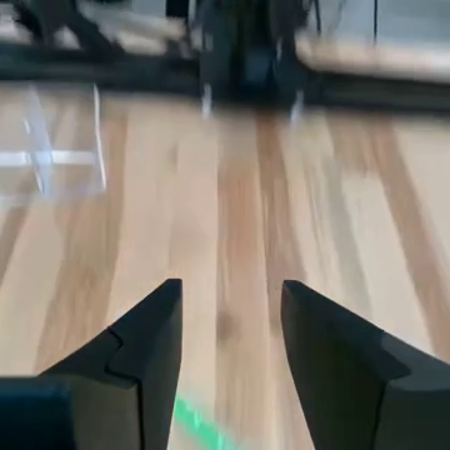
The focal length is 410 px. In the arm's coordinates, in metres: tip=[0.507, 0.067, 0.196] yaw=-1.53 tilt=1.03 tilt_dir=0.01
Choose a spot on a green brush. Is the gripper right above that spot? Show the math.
Green brush: at (196, 420)
Where the gripper would land: (191, 445)
Gap right in the picture ≈ 0.004 m
Gap up in the picture ≈ 0.015 m
Picture right, in the arm's axes = (cos(yaw), sin(yaw)) = (cos(-1.53), sin(-1.53)) = (0.041, -0.999)
Picture up, in the arm's axes = (-sin(yaw), cos(yaw)) = (0.999, 0.041)
Move = gap right × picture right + gap up × picture up = 0.004 × (0.041, -0.999) + 0.015 × (0.999, 0.041) = (0.015, -0.003) m
Goal = tip + move = (0.507, 0.067) + (0.015, -0.003) = (0.522, 0.064) m
Distance to move = √(0.015² + (-0.003)²) = 0.015 m
Lined up (within 0.02 m)? 0.015 < 0.02, so yes
